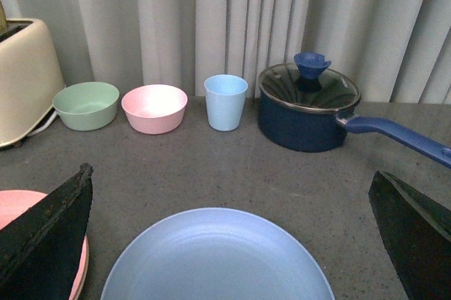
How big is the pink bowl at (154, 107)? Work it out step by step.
Real span ≈ 11.1 cm
Edges: (124, 109), (184, 109)
Span in pixels = 184 − 124 = 60 px
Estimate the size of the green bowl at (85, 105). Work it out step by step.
Real span ≈ 11.1 cm
Edges: (53, 106), (116, 106)
Span in pixels = 116 − 53 = 63 px
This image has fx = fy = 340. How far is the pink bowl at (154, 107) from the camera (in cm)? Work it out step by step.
Depth = focal length × real span ÷ span in pixels = 340 × 11.1 ÷ 60 = 62.9 cm
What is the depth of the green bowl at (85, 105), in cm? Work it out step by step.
Depth = focal length × real span ÷ span in pixels = 340 × 11.1 ÷ 63 = 59.9 cm
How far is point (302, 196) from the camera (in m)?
0.464
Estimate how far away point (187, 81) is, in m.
0.722
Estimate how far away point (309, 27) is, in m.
0.645
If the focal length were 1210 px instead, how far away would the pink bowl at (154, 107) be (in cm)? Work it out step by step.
Depth = focal length × real span ÷ span in pixels = 1210 × 11.1 ÷ 60 = 223.8 cm
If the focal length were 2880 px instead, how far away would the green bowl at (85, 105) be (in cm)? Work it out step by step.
Depth = focal length × real span ÷ span in pixels = 2880 × 11.1 ÷ 63 = 507.4 cm
